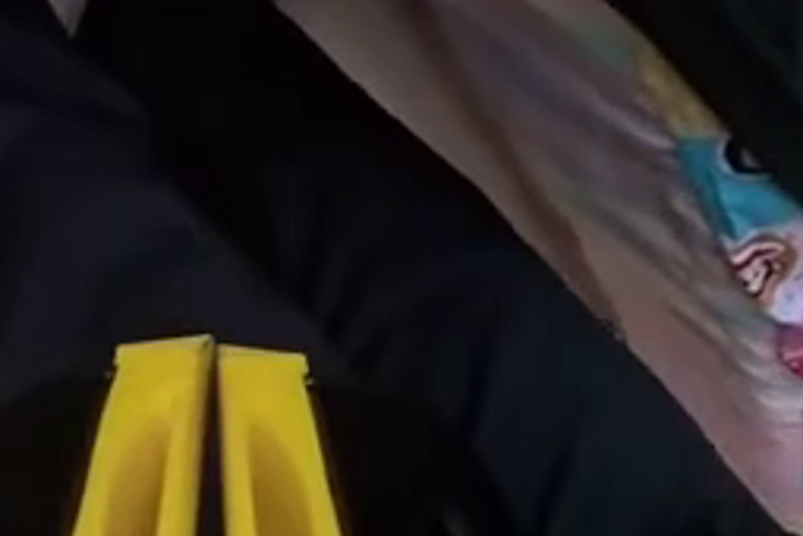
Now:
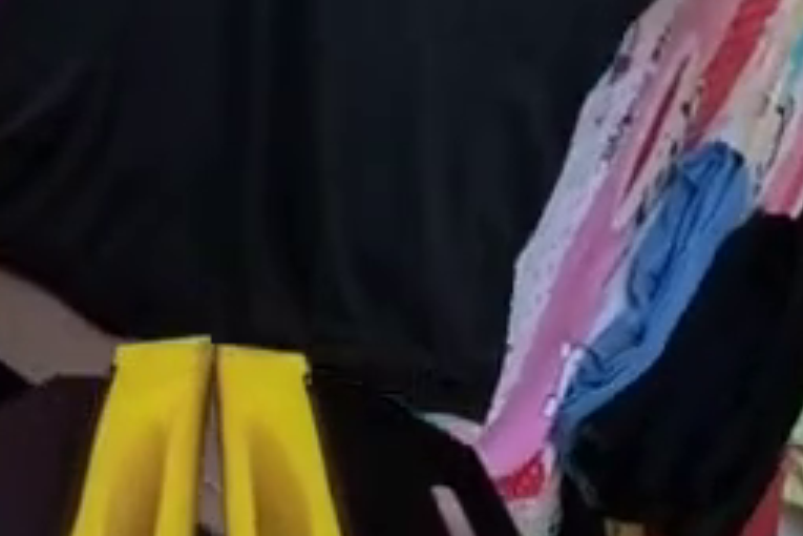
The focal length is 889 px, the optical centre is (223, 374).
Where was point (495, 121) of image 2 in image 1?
out of view
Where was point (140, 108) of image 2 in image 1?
out of view
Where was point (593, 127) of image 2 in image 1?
out of view
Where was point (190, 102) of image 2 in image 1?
out of view
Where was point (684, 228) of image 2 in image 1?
out of view
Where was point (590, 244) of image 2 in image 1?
out of view
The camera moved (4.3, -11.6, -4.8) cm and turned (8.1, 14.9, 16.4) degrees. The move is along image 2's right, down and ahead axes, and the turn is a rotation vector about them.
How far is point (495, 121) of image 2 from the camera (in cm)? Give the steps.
Same point in image 1: out of view, so can't triangulate
Estimated depth ~ 43.9 cm
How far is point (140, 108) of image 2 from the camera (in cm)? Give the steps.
Same point in image 1: out of view, so can't triangulate
Estimated depth ~ 28.2 cm
